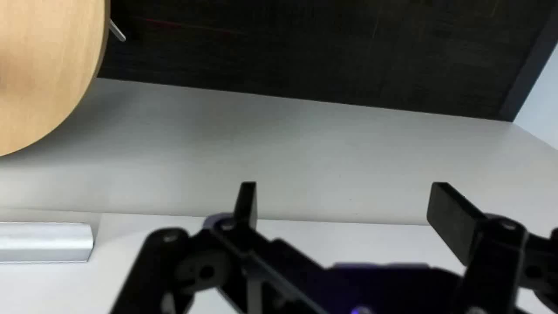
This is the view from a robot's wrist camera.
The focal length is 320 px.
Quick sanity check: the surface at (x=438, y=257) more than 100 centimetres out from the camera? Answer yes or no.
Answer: No
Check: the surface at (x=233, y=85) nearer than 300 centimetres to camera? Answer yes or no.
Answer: Yes
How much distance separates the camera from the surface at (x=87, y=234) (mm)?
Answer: It's about 502 millimetres away.
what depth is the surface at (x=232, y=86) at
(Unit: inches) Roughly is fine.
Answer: I'd say 53 inches.
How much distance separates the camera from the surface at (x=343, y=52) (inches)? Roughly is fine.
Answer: Estimated at 53 inches.
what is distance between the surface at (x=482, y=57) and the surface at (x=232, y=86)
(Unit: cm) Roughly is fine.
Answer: Close to 109 centimetres.
